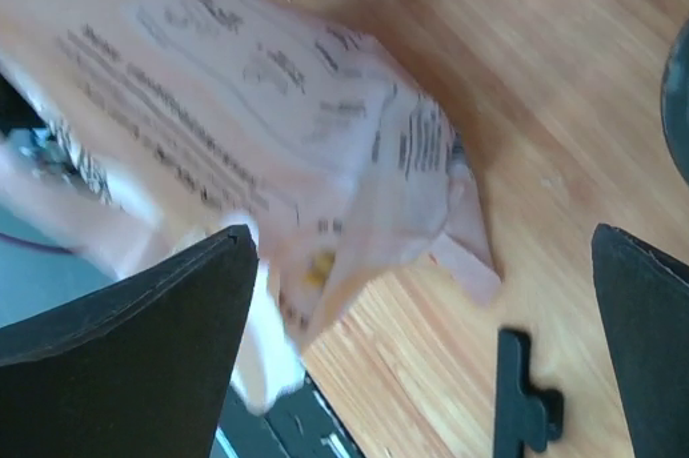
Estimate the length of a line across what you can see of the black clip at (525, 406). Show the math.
Physical span ≈ 4.3 cm
Opposite edges: (496, 405), (563, 408)
Span in the image = √((563 − 496)² + (408 − 405)²) = 67 px
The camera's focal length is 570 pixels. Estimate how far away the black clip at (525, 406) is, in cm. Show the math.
Depth = focal length × physical span / span in the image = 570 × 4.3 / 67 = 36.6 cm
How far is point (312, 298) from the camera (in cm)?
22.1
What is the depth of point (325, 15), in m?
0.42
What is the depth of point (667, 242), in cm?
31.9
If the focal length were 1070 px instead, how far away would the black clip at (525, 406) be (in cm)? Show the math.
Depth = focal length × physical span / span in the image = 1070 × 4.3 / 67 = 68.7 cm
